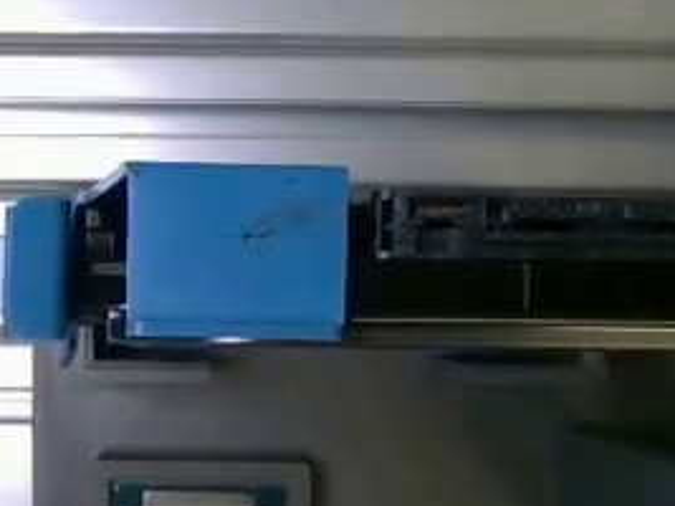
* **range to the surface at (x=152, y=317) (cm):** 11.2
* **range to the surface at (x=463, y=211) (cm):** 12.5
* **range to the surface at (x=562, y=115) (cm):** 28.9
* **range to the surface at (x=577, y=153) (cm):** 28.9
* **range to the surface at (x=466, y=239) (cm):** 12.5
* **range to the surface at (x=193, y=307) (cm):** 11.3
